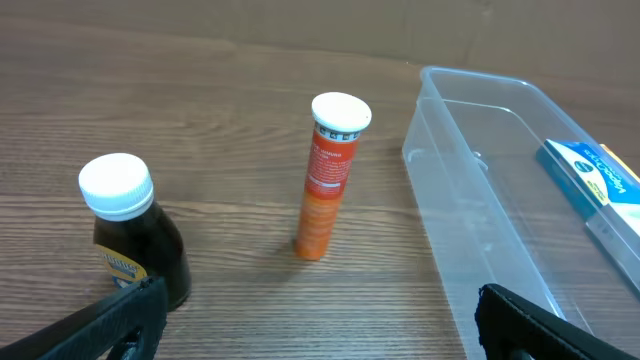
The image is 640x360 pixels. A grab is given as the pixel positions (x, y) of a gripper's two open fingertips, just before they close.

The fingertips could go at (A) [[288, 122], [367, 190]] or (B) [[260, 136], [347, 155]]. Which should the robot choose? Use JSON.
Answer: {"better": "A", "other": "finger_hits_object"}

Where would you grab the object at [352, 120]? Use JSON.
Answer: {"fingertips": [[289, 140], [376, 159]]}

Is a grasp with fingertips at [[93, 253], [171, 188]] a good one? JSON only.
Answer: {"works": true}

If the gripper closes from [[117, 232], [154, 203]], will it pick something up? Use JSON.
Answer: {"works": false, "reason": "too_narrow"}

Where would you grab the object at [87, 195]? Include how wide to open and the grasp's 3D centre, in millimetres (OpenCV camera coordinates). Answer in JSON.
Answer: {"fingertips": [[81, 259], [177, 183]], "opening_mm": 62, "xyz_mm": [-101, 19, 174]}

